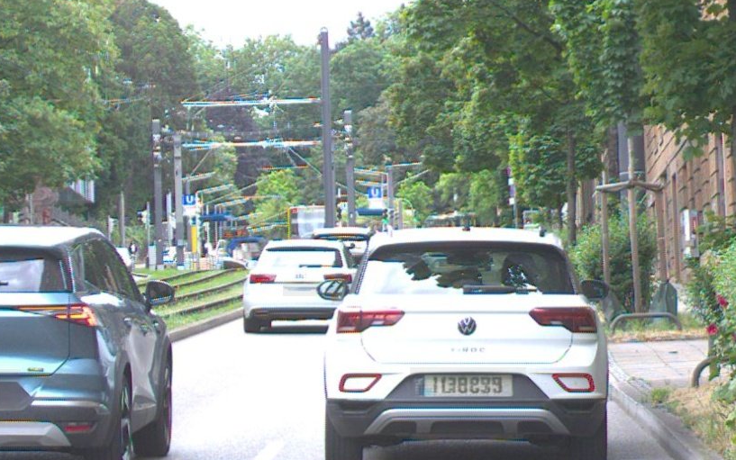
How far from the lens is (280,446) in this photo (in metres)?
22.3

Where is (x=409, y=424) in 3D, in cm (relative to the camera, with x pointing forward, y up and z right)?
(1807, -113, 24)

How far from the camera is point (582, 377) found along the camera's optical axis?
59.4 ft

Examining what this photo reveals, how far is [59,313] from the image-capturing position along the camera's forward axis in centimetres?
1715

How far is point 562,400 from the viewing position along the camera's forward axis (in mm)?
18080

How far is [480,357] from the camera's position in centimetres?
1813

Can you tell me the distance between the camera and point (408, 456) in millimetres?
18841

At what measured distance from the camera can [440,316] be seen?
59.7ft

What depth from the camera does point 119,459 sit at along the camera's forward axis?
17.5m

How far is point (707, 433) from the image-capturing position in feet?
69.6

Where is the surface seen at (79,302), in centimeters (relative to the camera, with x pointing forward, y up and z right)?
(1718, -40, -160)
